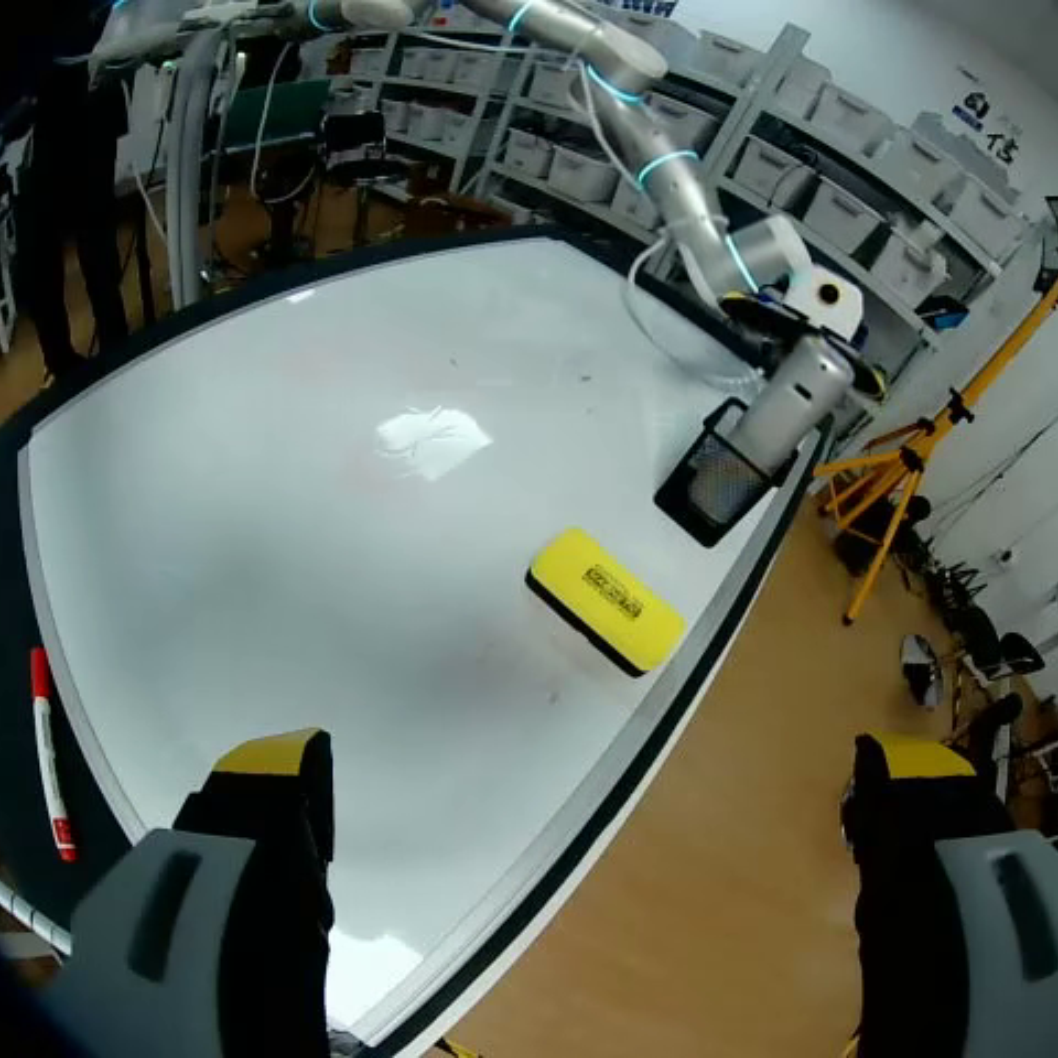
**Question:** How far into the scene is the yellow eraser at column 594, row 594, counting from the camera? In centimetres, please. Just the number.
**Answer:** 30.7

